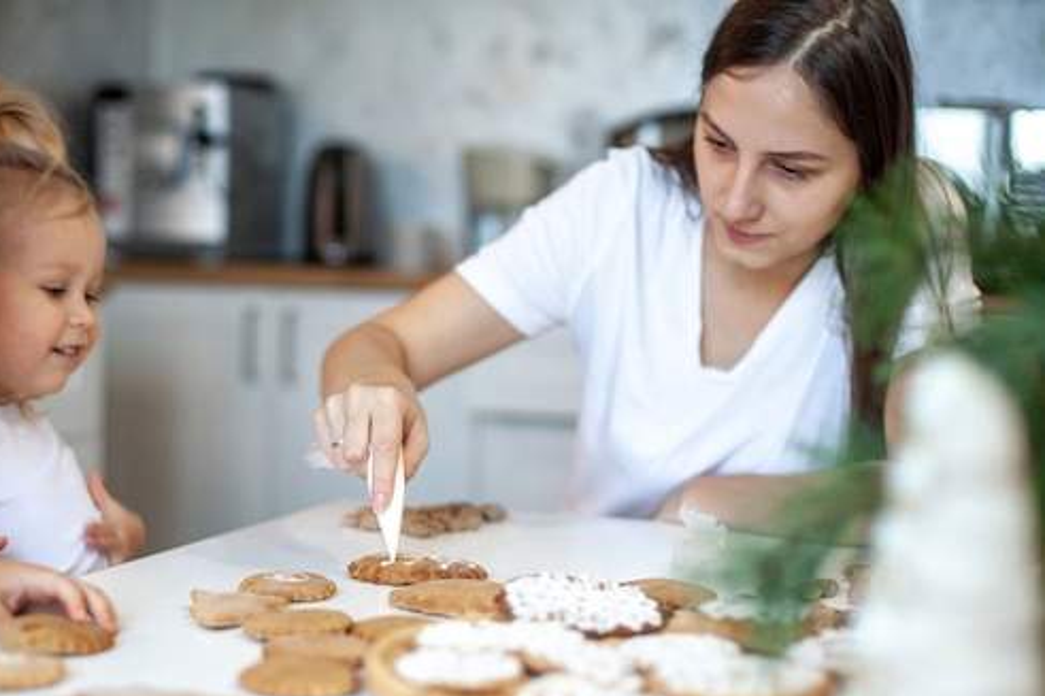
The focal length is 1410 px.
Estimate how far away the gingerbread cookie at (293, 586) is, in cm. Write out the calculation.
Edge pixels: (238, 586), (336, 588)
Real size ≈ 7.8 cm
Size in the image = sqrt((336 - 238)^2 + (588 - 586)^2) = 98 px
Depth = focal length * real size / size in the image = 1410 * 7.8 / 98 = 112.2 cm
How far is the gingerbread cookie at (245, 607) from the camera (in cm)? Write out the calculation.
Edge pixels: (190, 602), (288, 605)
Real size ≈ 7.2 cm
Size in the image = sqrt((288 - 190)^2 + (605 - 602)^2) = 98 px
Depth = focal length * real size / size in the image = 1410 * 7.2 / 98 = 103.6 cm
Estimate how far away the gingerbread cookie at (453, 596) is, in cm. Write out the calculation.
Edge pixels: (388, 598), (502, 598)
Real size ≈ 8.8 cm
Size in the image = 502 - 388 = 114 px
Depth = focal length * real size / size in the image = 1410 * 8.8 / 114 = 108.8 cm
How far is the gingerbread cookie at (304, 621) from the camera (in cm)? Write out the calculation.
Edge pixels: (242, 628), (351, 619)
Real size ≈ 7.7 cm
Size in the image = sqrt((351 - 242)^2 + (628 - 619)^2) = 109 px
Depth = focal length * real size / size in the image = 1410 * 7.7 / 109 = 99.6 cm
